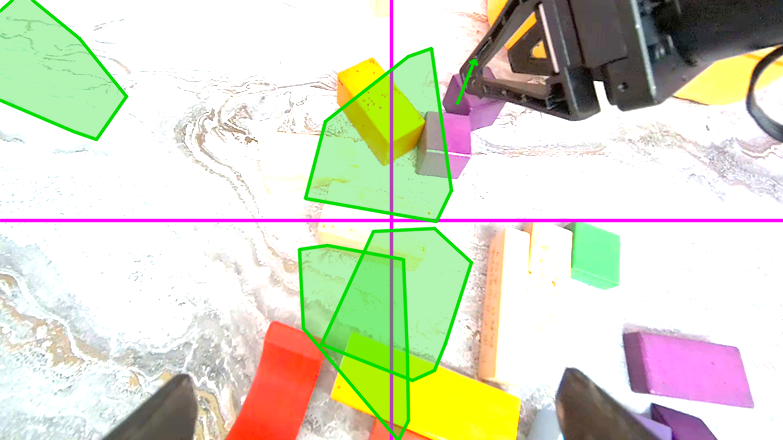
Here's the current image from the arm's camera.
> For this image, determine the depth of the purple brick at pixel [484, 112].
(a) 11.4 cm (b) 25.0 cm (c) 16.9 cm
b
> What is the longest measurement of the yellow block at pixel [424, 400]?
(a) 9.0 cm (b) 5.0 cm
a
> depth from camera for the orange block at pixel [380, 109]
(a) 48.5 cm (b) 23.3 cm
b
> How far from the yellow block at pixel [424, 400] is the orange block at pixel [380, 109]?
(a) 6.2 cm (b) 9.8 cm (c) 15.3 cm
c
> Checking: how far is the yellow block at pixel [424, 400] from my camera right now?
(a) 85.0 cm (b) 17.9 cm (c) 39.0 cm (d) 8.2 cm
b
